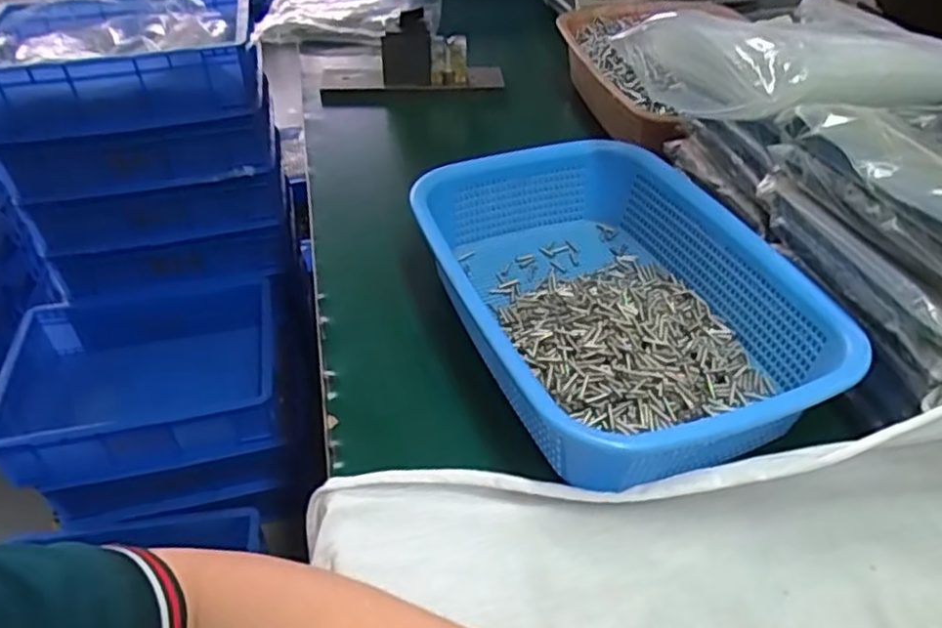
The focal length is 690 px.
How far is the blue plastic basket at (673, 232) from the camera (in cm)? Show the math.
Endpoints: (530, 147), (737, 458)
Real size ≈ 25.6 cm
Size in pixels = sqrt((737 - 530)^2 + (458 - 147)^2) = 374 px
Depth = focal length * real size / size in pixels = 690 * 25.6 / 374 = 47.2 cm
